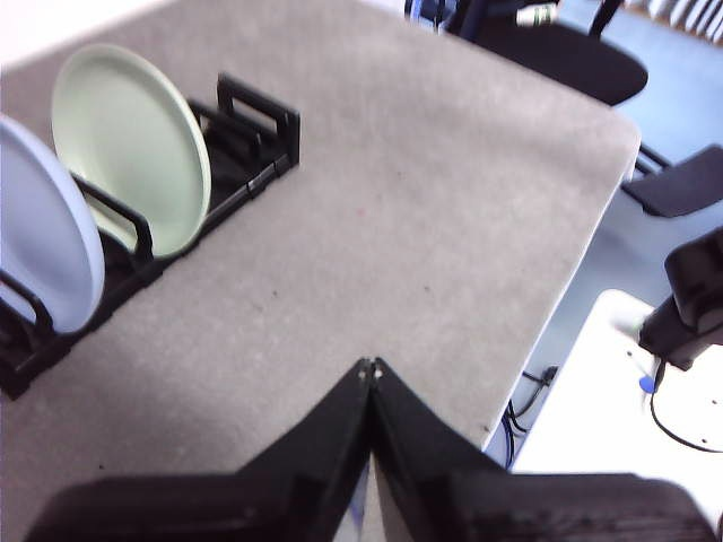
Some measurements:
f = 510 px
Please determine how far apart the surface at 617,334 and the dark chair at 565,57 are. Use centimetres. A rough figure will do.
about 127 cm
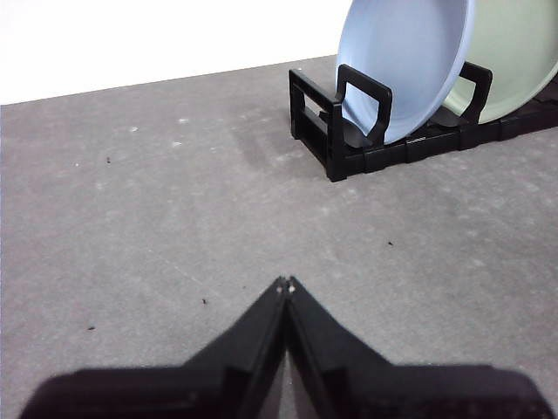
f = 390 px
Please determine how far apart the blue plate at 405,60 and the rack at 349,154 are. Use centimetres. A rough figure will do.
about 12 cm
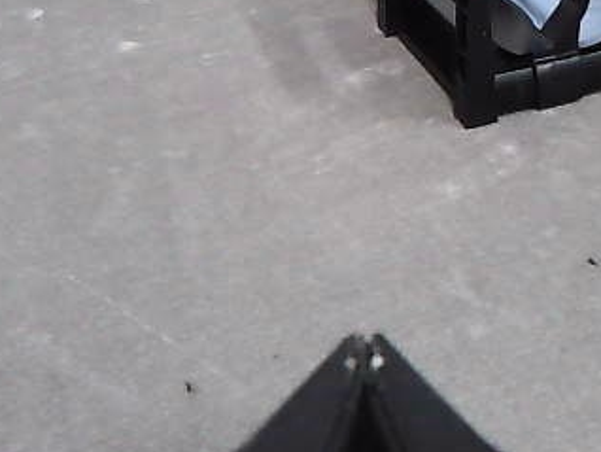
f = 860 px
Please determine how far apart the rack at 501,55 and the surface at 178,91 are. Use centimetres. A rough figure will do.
about 16 cm
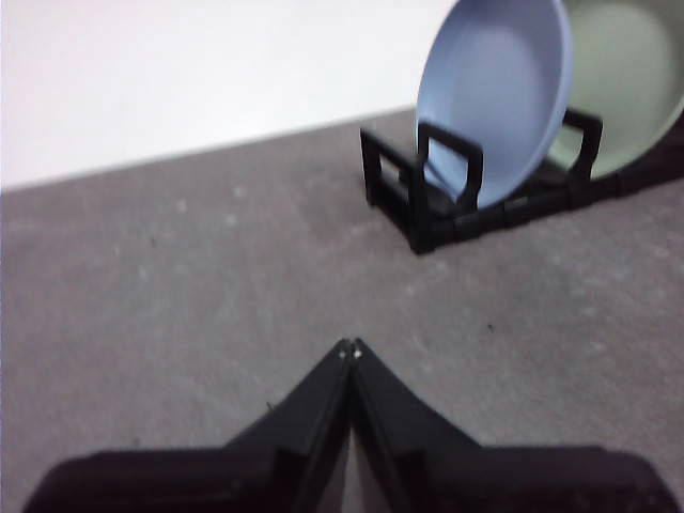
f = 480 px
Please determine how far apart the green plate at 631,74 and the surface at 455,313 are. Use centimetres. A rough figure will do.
about 28 cm
